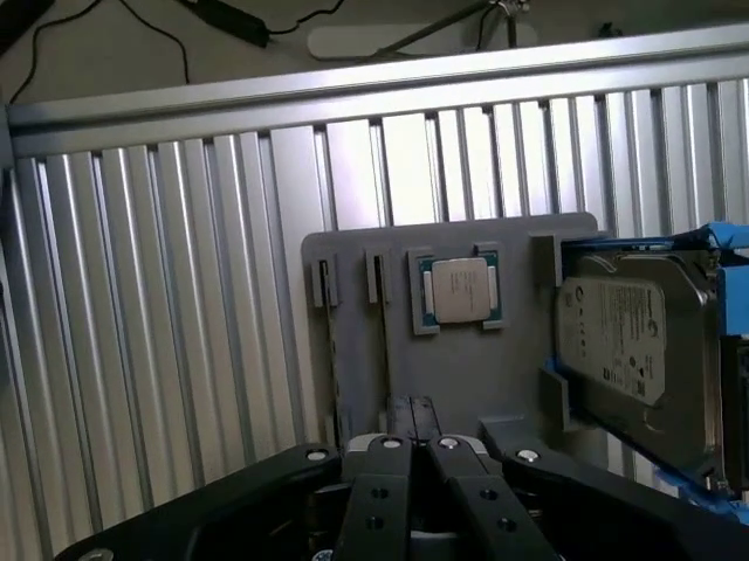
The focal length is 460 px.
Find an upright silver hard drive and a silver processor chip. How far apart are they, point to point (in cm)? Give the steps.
Upright silver hard drive: at (637, 352), depth: about 22.3 cm
Silver processor chip: at (459, 289), depth: about 30.9 cm
Difference across the image: about 7.8 cm
Depth difference = 30.9 - 22.3 = 8.6 cm
Total distance = sqrt(difference across the image^2 + depth difference^2) = sqrt(7.8^2 + 8.6^2) = 11.6 cm
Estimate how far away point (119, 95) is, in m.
0.325
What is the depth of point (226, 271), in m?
0.334
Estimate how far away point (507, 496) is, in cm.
8.5
